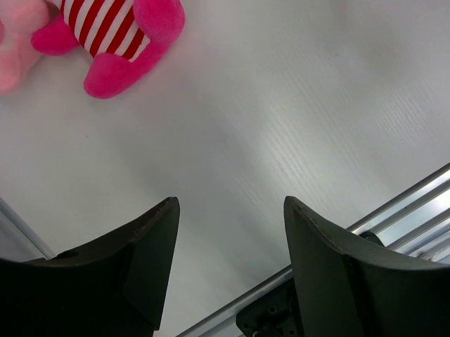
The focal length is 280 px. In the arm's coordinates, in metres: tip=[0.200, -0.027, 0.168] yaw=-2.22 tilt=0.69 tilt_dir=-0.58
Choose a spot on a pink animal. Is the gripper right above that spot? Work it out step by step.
Pink animal: pixel (127, 35)
Where the gripper would land: (240, 161)
Gap right in the picture ≈ -0.092 m
Gap up in the picture ≈ 0.116 m
Picture right, in the arm's axes = (cos(yaw), sin(yaw)) = (cos(-2.22), sin(-2.22)) = (-0.605, -0.797)
Picture up, in the arm's axes = (-sin(yaw), cos(yaw)) = (0.797, -0.605)
Move = gap right × picture right + gap up × picture up = -0.092 × (-0.605, -0.797) + 0.116 × (0.797, -0.605) = (0.148, 0.003) m
Goal = tip + move = (0.200, -0.027) + (0.148, 0.003) = (0.348, -0.024) m
Distance to move = √(0.148² + 0.003²) = 0.148 m
Lined up (within 0.02 m)? 0.148 ≥ 0.02, so no
